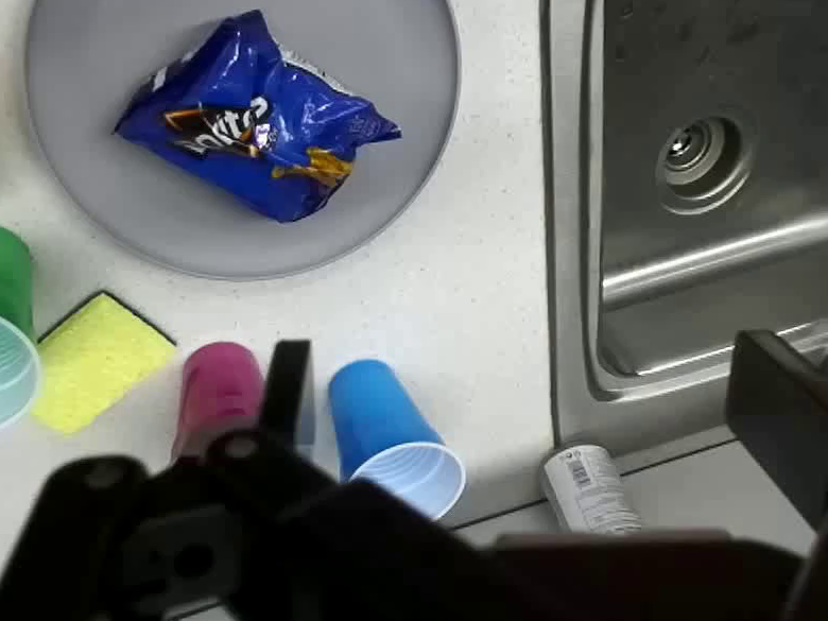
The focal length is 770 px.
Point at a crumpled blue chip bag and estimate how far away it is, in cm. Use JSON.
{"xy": [253, 122], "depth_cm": 44.1}
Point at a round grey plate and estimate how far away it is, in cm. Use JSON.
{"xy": [93, 2], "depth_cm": 43.7}
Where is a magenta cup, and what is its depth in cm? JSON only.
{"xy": [218, 387], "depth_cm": 53.4}
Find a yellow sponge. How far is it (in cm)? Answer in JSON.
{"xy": [99, 363], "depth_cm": 54.7}
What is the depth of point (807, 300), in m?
0.786
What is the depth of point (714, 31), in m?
0.694
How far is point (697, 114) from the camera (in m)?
0.742
